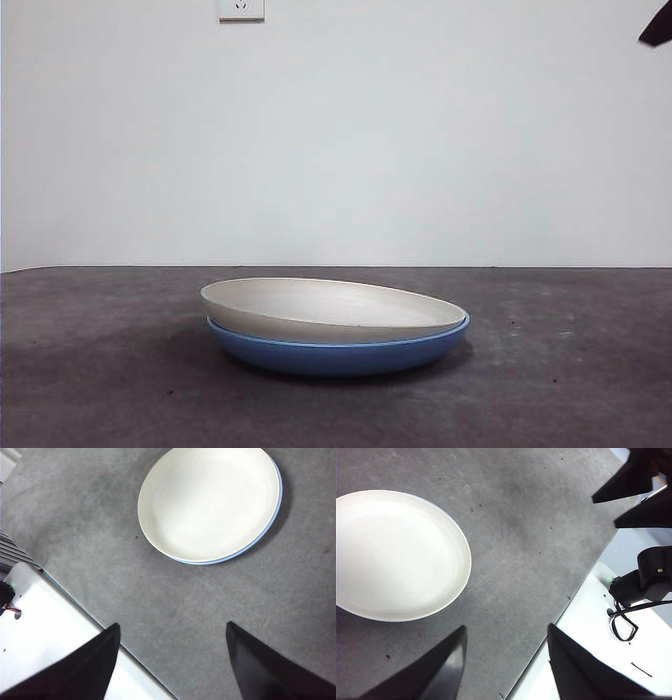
The spot at pixel (591, 470) and the white plate at pixel (394, 555): which of them is farther from the lens?
Answer: the spot at pixel (591, 470)
Let me check the distance from the white plate at pixel (394, 555) to the spot at pixel (458, 574).
Answer: 92 mm
What's the depth of the spot at pixel (617, 686) in this frame?
Answer: 69 mm
Depth estimate for the spot at pixel (344, 600), please.
Answer: 276 mm
